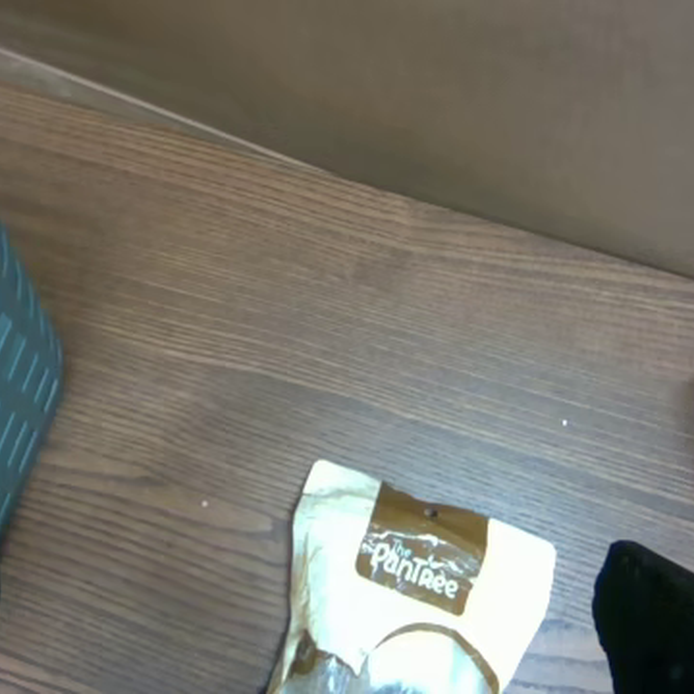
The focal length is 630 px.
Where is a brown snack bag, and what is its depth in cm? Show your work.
Position in the image: (423, 579)
Edge pixels: (293, 576), (545, 614)
Size in pixels = sqrt((545 - 293)^2 + (614 - 576)^2) = 255 px
Actual size ≈ 14.8 cm
Distance = focal length * actual size / size in pixels = 630 * 14.8 / 255 = 36.6 cm
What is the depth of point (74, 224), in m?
0.464
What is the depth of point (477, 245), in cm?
46.3
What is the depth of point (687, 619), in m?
0.075
